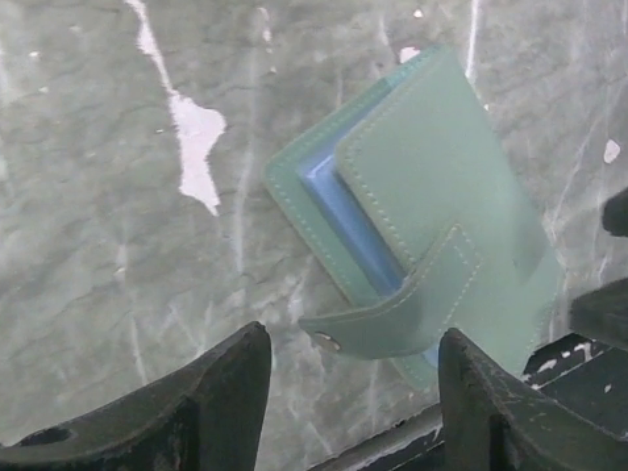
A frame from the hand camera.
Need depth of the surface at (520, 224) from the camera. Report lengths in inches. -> Around 8.0 in.
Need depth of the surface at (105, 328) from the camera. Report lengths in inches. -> Around 7.3 in.
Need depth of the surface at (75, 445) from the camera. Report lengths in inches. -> Around 2.9 in.
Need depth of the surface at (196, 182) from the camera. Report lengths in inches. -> Around 7.4 in.
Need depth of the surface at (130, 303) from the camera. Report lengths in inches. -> Around 7.3 in.
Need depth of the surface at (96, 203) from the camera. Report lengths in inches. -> Around 7.1 in.
